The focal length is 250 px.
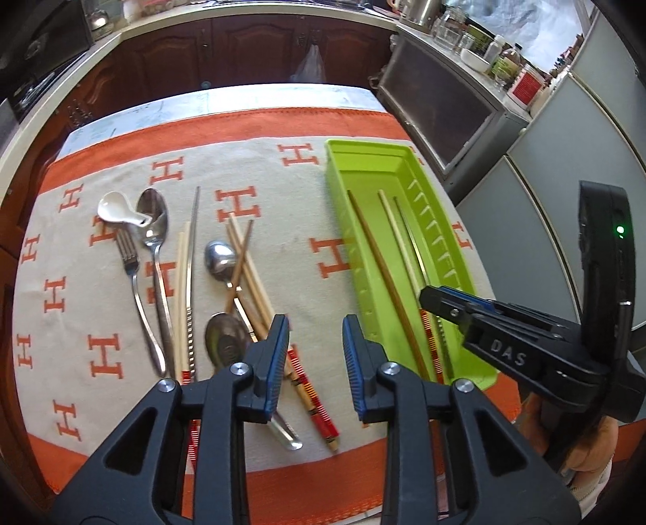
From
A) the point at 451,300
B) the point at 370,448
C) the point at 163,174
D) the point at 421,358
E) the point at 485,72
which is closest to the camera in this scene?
the point at 451,300

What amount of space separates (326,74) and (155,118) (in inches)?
32.83

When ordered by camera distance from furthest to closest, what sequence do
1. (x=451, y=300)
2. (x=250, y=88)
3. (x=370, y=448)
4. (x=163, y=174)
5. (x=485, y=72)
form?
1. (x=485, y=72)
2. (x=250, y=88)
3. (x=163, y=174)
4. (x=370, y=448)
5. (x=451, y=300)

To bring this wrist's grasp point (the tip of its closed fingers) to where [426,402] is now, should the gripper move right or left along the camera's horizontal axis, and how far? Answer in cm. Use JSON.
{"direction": "right", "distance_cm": 3.5}

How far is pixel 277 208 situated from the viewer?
0.866 ft

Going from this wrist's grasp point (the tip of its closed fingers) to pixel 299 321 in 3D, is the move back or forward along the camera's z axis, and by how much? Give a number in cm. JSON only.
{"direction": "forward", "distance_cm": 8.6}

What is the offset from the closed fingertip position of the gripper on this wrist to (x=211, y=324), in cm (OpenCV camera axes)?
(-8.1, 2.1, 4.5)

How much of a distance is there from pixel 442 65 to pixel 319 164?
0.705 metres

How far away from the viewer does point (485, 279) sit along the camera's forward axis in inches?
10.94

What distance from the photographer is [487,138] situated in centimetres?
52.3

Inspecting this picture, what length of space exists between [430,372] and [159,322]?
0.267 metres

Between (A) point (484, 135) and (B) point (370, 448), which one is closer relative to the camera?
(B) point (370, 448)

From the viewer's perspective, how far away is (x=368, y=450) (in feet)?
0.560

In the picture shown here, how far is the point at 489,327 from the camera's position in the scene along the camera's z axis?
91 mm

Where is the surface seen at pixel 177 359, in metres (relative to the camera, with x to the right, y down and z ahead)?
(-0.121, 0.092, 0.177)

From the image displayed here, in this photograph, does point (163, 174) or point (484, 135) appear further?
point (484, 135)

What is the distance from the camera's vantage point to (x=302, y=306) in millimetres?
224

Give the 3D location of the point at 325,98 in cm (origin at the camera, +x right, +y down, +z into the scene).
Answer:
(1.6, -28.5, 39.3)

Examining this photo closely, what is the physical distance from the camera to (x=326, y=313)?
0.224m

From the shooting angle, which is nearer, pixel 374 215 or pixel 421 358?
pixel 421 358

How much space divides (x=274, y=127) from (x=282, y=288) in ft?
0.783

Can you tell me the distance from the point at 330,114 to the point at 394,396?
0.402 meters

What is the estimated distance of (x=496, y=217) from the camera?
557 mm

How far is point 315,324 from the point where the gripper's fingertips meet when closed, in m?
0.093

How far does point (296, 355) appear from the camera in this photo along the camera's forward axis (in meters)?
0.203

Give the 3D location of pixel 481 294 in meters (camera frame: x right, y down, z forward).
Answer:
(0.211, 0.053, 0.265)

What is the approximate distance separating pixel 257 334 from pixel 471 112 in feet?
2.548
